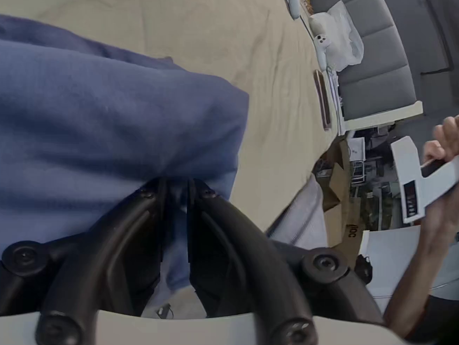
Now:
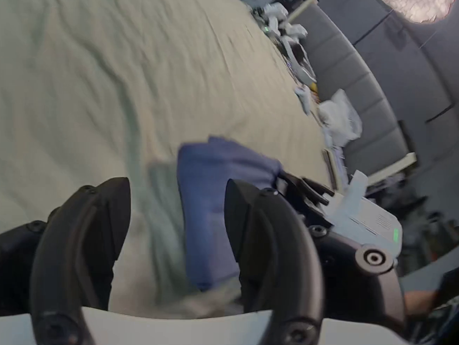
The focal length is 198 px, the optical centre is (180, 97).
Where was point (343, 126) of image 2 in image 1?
[341, 45]
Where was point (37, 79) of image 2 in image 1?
out of view
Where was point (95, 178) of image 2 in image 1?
out of view
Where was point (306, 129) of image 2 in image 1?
[290, 36]
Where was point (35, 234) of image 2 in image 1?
on the gripper
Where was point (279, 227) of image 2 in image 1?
on the gripper
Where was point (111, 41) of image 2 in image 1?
out of view
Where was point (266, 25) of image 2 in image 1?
out of view
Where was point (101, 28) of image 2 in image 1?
out of view
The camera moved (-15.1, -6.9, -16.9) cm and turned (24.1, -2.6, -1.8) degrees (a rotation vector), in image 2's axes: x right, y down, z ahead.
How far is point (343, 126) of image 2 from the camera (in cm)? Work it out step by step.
Match in image 1: (341, 45)
Lens distortion: too large to triangulate
Depth by eye ~ 72.8 cm
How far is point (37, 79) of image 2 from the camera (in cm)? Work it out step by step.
Match in image 1: out of view, so can't triangulate
Depth by eye ~ 16.3 cm
